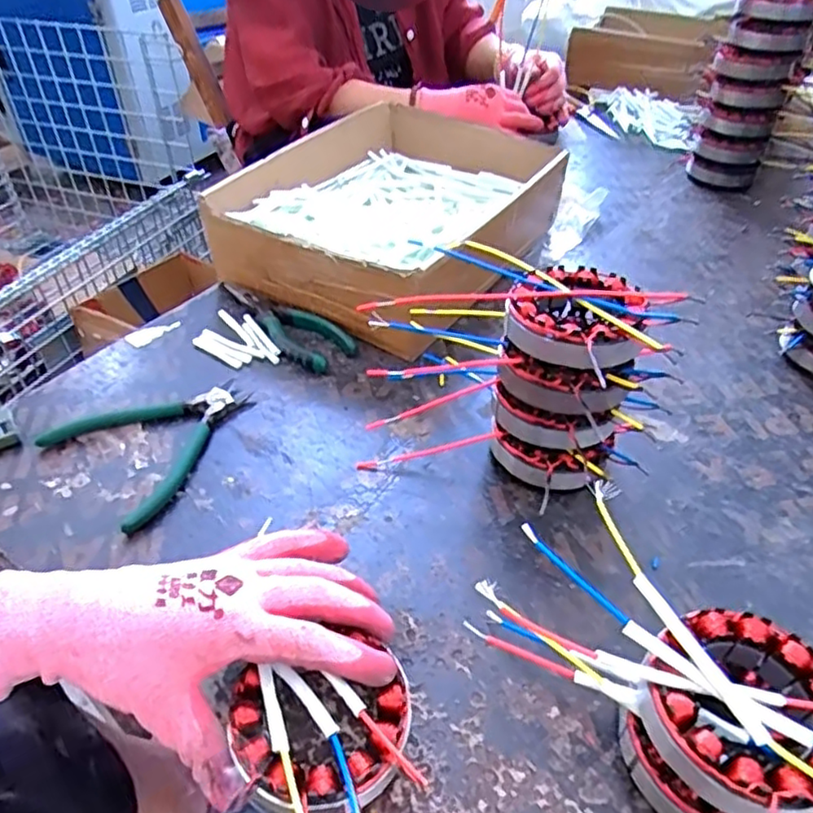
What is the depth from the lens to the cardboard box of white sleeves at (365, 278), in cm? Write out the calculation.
Edges: (201, 216), (568, 156)
Physical size across the line of sight ≈ 38.8 cm
Size in the image = √((568 - 201)² + (216 - 156)²) = 372 px
Focal length ≈ 650 px
Depth = focal length · physical size / size in the image = 650 · 38.8 / 372 = 67.8 cm
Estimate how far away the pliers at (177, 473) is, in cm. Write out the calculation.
Edges: (121, 532), (251, 402)
Physical size across the line of sight ≈ 13.7 cm
Size in the image = √((251 - 121)² + (532 - 402)²) = 184 px
Depth = focal length · physical size / size in the image = 650 · 13.7 / 184 = 48.4 cm
